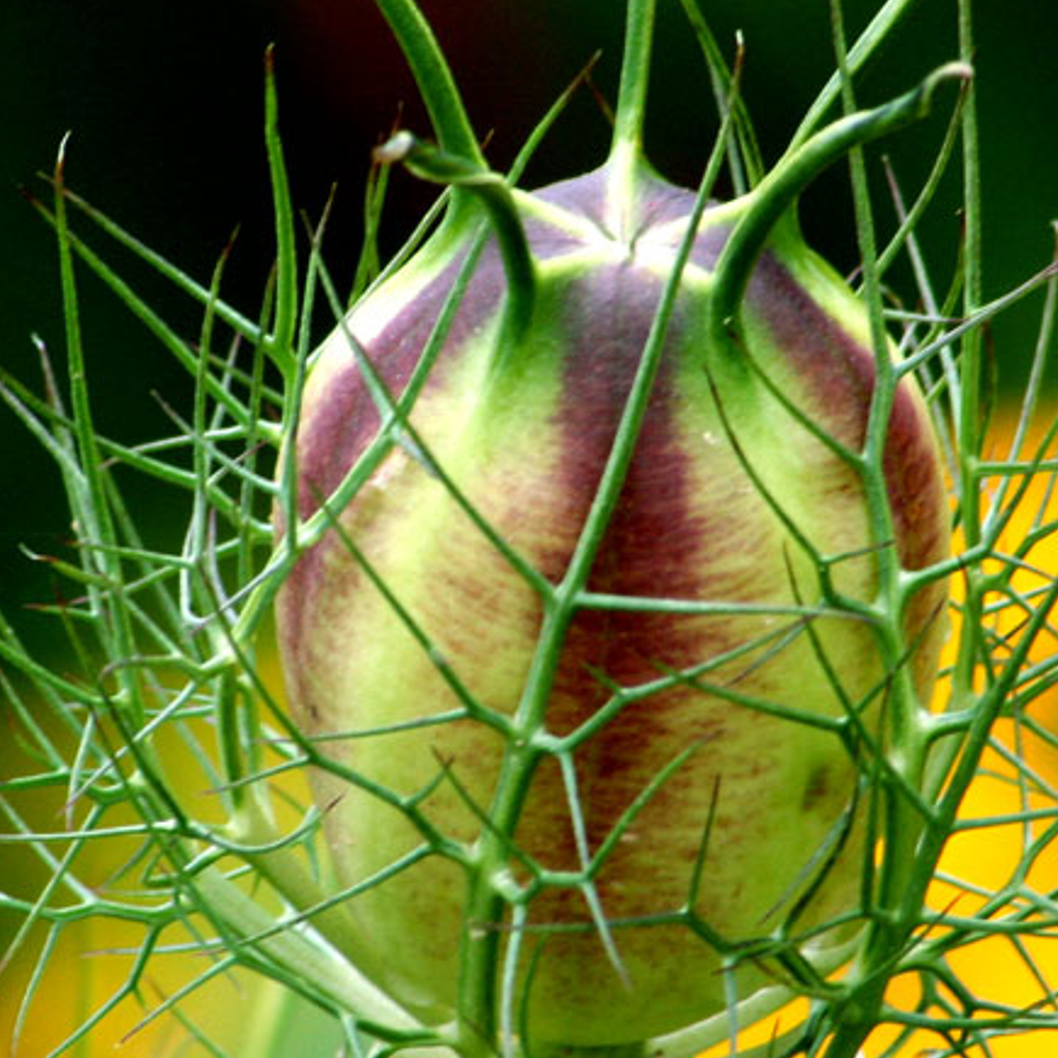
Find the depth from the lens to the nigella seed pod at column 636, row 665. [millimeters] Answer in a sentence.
The camera is separated from the nigella seed pod at column 636, row 665 by 126mm.
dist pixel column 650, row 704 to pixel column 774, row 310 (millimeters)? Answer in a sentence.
In the real scene, pixel column 650, row 704 and pixel column 774, row 310 are separated by 13mm, point to point.
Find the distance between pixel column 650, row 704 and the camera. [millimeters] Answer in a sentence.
The distance between the lens and pixel column 650, row 704 is 126mm.
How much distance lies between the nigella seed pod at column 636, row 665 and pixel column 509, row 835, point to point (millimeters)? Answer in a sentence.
The estimated distance from pixel column 509, row 835 to the nigella seed pod at column 636, row 665 is 7mm.
